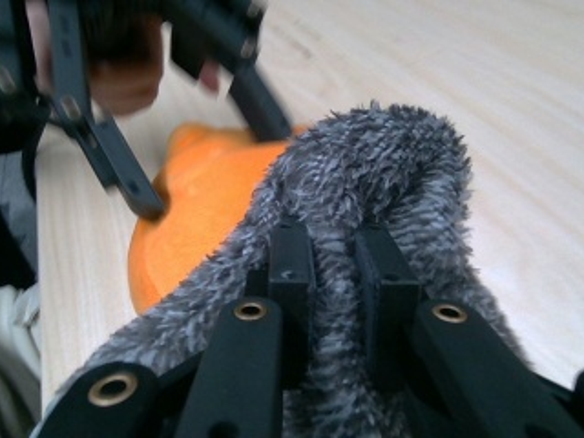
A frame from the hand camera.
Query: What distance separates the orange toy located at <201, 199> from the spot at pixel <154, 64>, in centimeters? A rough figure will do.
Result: 10 cm
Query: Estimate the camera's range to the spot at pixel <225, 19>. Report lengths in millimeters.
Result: 171 mm
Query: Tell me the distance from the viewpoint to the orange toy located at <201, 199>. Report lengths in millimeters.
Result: 130 mm
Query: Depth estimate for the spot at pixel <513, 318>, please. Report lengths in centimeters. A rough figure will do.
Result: 19 cm
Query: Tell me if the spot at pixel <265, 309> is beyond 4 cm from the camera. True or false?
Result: True
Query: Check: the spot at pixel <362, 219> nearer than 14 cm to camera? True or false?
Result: True
